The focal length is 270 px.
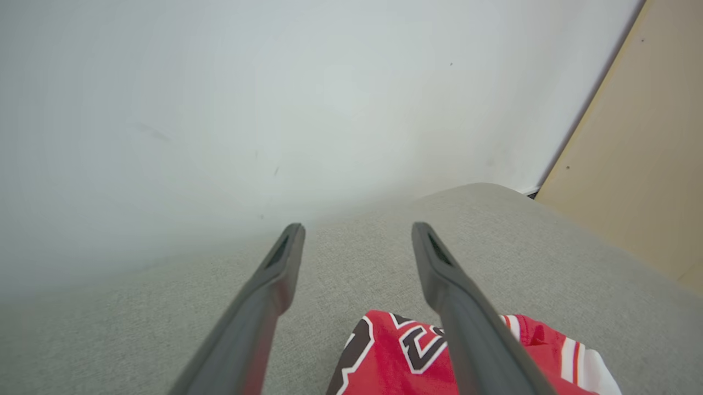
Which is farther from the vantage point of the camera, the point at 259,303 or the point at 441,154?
the point at 441,154

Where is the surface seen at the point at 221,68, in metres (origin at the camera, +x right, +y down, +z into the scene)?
(-0.165, -0.157, 0.341)

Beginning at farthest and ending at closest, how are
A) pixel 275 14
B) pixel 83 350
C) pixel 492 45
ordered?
pixel 492 45
pixel 275 14
pixel 83 350

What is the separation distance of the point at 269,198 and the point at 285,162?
0.07 metres

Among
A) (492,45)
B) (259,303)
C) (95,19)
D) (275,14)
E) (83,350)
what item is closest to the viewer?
(259,303)

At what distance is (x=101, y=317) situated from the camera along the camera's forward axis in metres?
0.21

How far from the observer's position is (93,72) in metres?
0.28

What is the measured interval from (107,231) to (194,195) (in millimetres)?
120

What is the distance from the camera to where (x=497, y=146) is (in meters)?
0.81

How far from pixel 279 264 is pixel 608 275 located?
0.46m

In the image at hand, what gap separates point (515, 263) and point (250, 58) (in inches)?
16.84

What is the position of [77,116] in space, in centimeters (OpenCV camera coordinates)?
(-30.7, -8.4, 28.7)

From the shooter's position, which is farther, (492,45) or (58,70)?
(492,45)

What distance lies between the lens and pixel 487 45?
57.2 centimetres

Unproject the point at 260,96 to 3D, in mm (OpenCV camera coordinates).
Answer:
(-130, -135, 384)

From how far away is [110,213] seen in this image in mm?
352

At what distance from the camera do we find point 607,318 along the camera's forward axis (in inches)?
10.69

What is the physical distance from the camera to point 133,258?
0.40 m

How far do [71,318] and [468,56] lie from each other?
70.8 centimetres

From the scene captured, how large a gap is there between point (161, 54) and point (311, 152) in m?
0.25

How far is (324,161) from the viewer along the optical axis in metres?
0.50

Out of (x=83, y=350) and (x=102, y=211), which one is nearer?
(x=83, y=350)

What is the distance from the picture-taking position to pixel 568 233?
42.3 centimetres
